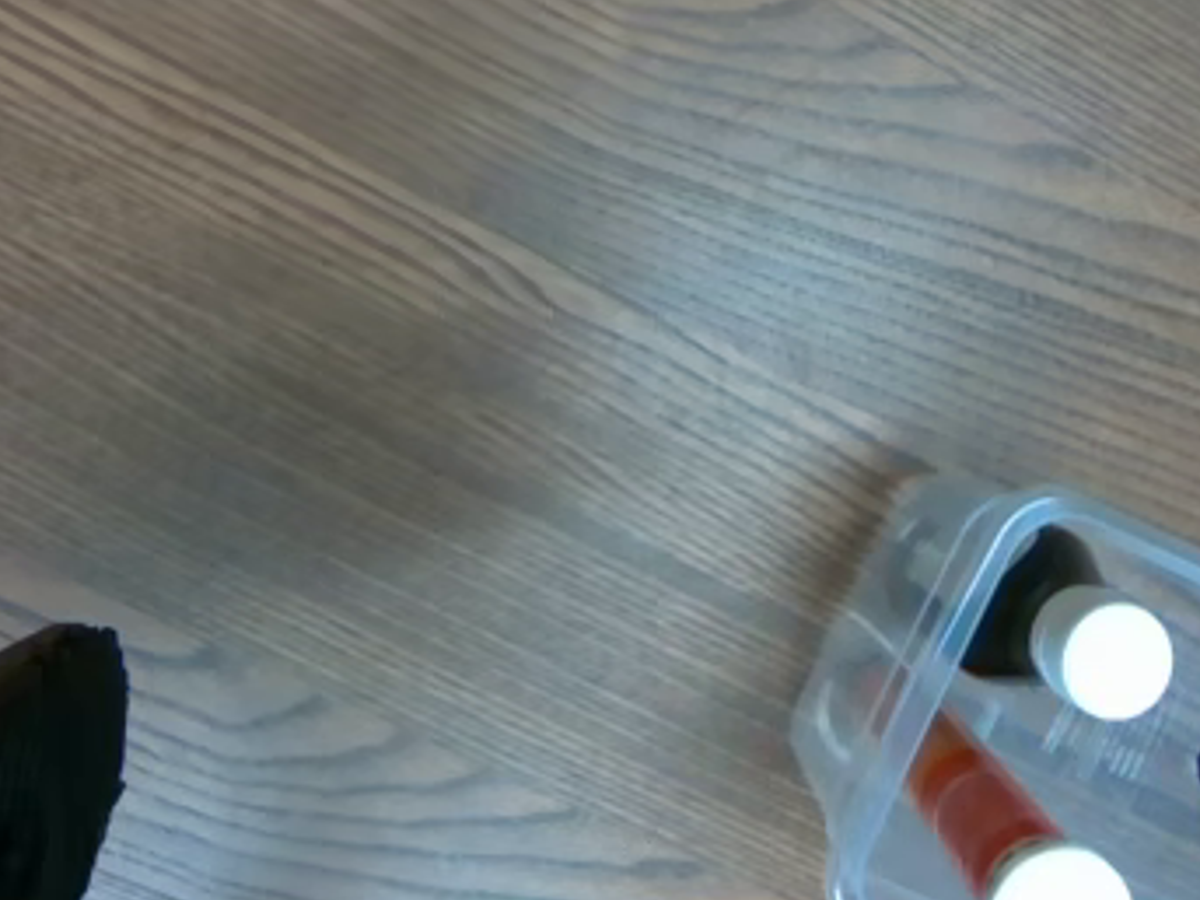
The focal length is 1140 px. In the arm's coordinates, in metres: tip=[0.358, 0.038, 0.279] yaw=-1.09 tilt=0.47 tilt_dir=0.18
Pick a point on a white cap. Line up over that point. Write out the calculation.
White cap: pixel (1096, 635)
Going straight down, the gripper lands at: (528, 386)
Offset right in the picture ≈ 0.139 m
Offset up in the picture ≈ -0.052 m
Picture right, in the arm's axes = (cos(yaw), sin(yaw)) = (cos(-1.09), sin(-1.09)) = (0.462, -0.887)
Picture up, in the arm's axes = (-sin(yaw), cos(yaw)) = (0.887, 0.462)
Move = offset right · picture right + offset up · picture up = 0.139 · (0.462, -0.887) + (-0.052) · (0.887, 0.462) = (0.018, -0.147) m
Target = tip + move = (0.358, 0.038) + (0.018, -0.147) = (0.376, -0.109) m
Distance to move = √(0.018² + (-0.147)²) = 0.148 m
Lined up already (within 0.02 m)? 0.148 ≥ 0.02, so no
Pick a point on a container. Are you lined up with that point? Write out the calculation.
Container: pixel (1103, 772)
Going straight down, the gripper lands at: (528, 386)
Offset right in the picture ≈ 0.208 m
Offset up in the picture ≈ -0.140 m
Picture right, in the arm's axes = (cos(yaw), sin(yaw)) = (cos(-1.09), sin(-1.09)) = (0.462, -0.887)
Picture up, in the arm's axes = (-sin(yaw), cos(yaw)) = (0.887, 0.462)
Move = offset right · picture right + offset up · picture up = 0.208 · (0.462, -0.887) + (-0.140) · (0.887, 0.462) = (-0.028, -0.249) m
Target = tip + move = (0.358, 0.038) + (-0.028, -0.249) = (0.330, -0.211) m
Distance to move = √((-0.028)² + (-0.249)²) = 0.251 m
Lined up (within 0.02 m)? 0.251 ≥ 0.02, so no
